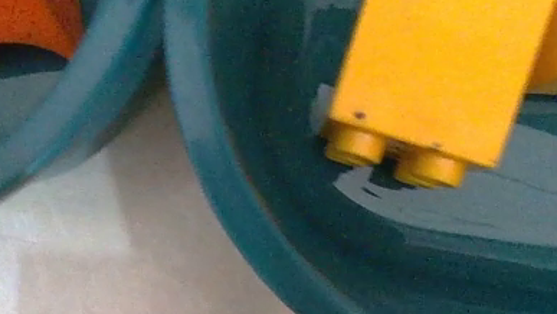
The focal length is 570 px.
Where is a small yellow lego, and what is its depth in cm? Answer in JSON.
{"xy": [459, 2], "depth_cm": 9.8}
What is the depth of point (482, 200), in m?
0.133
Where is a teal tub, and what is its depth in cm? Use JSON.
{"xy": [533, 287], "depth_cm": 12.6}
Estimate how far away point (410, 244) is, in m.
0.131
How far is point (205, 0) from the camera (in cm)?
7.1
